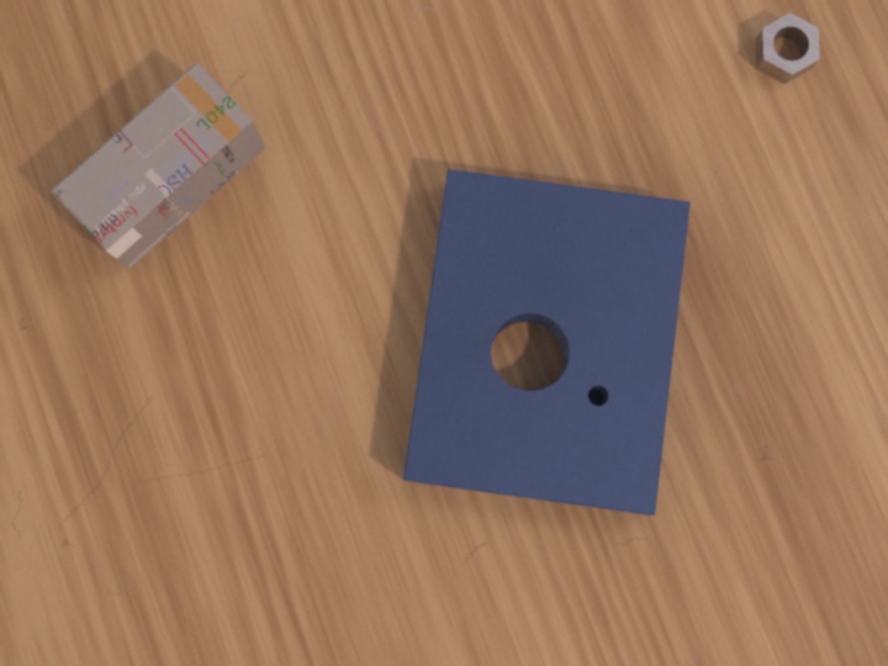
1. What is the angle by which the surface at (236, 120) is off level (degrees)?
1 degree
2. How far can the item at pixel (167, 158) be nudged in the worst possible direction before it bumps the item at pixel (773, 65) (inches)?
6.8 in
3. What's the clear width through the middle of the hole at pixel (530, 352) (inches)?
1.0 in
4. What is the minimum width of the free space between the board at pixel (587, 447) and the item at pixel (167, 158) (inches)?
2.5 in
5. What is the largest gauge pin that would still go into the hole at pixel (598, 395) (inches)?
0.3 in
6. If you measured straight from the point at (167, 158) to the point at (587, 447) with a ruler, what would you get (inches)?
6.4 in
